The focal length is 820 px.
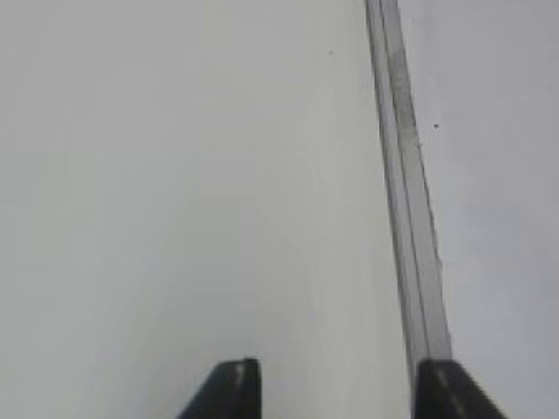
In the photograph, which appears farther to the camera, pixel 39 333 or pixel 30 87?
pixel 30 87

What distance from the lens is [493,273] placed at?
1.289 ft

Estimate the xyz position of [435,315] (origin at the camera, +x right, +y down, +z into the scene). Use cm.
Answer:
(7.3, 5.0, 38.1)

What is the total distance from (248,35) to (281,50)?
0.085 feet

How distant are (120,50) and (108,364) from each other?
0.706 ft

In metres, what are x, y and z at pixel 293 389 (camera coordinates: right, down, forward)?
(0.006, 0.081, 0.368)

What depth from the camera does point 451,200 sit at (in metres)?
0.420

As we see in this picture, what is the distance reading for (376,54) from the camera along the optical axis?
49.0cm

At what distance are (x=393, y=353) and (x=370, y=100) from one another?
0.161 metres

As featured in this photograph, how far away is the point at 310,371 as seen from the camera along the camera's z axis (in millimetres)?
372

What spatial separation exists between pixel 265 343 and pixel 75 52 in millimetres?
240

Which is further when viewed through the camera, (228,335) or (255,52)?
(255,52)

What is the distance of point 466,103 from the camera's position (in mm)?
460

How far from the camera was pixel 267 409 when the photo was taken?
14.29 inches

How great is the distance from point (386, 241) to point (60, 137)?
0.197 metres

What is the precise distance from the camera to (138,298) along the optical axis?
1.321 feet

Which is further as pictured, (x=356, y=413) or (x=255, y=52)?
(x=255, y=52)

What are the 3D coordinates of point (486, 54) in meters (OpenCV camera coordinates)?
(0.123, -0.092, 0.483)

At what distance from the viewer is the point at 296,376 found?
37.1 cm

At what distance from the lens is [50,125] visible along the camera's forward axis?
0.478m

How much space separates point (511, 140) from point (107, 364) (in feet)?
0.788
